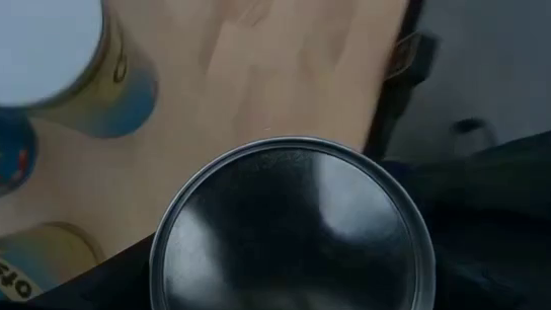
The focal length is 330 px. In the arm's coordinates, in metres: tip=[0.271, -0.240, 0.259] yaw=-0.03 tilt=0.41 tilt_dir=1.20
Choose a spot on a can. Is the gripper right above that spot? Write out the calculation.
Can: at (9, 267)
Where the gripper would land: (286, 242)
Error right in the image ~ -0.112 m
Error up in the image ~ -0.015 m
Image right, in the arm's axes = (cos(yaw), sin(yaw)) = (cos(-0.03), sin(-0.03)) = (1.000, -0.030)
Image up, in the arm's axes = (-sin(yaw), cos(yaw)) = (0.030, 1.000)
Move = error right * image right + error up * image up = -0.112 * (1.000, -0.030) + (-0.015) * (0.030, 1.000) = (-0.112, -0.012) m
Target = tip + move = (0.271, -0.240) + (-0.112, -0.012) = (0.159, -0.252) m
Distance to move = sqrt((-0.112)**2 + (-0.012)**2) = 0.113 m
Lined up (within 0.02 m)? 0.113 >= 0.02, so no
